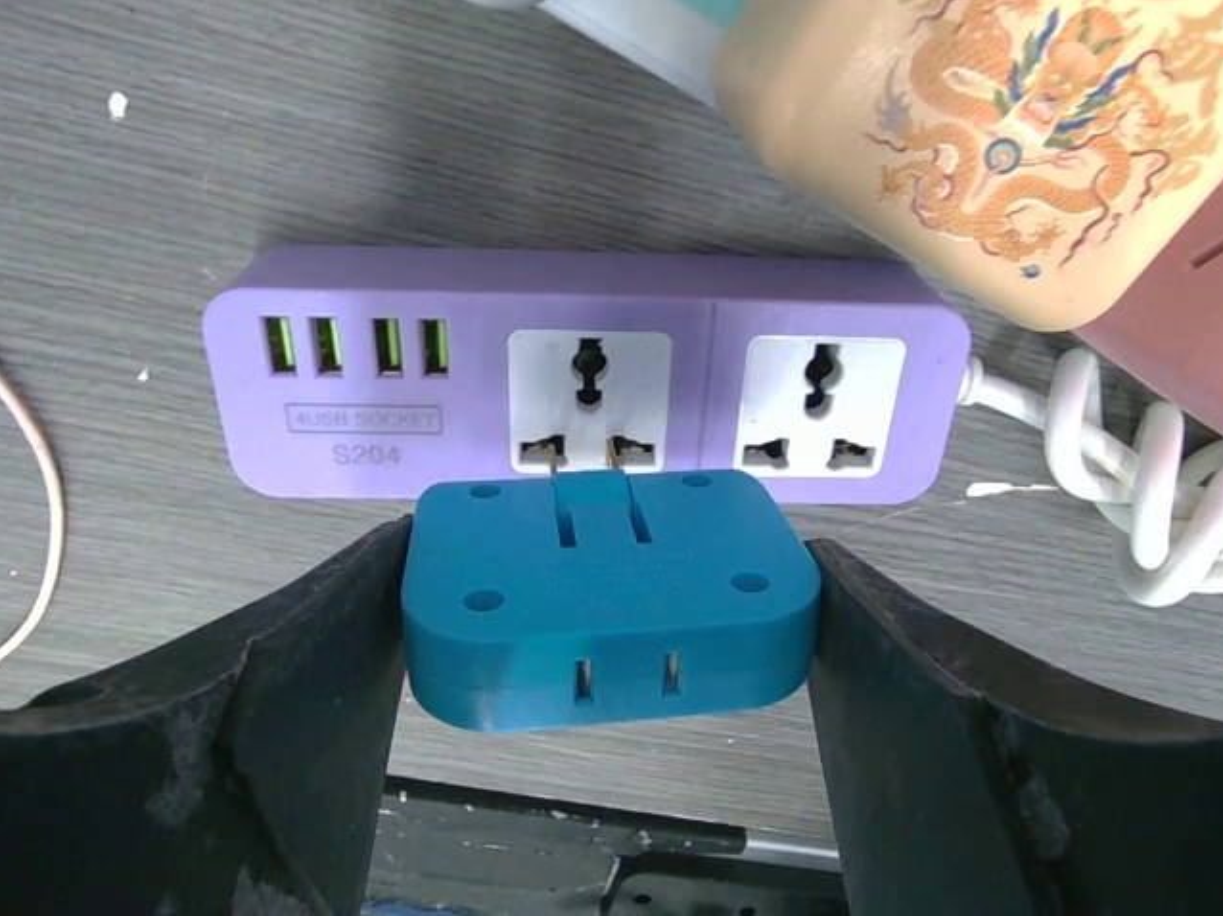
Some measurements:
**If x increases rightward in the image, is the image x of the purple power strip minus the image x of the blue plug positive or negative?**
negative

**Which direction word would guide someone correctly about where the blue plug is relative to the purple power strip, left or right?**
right

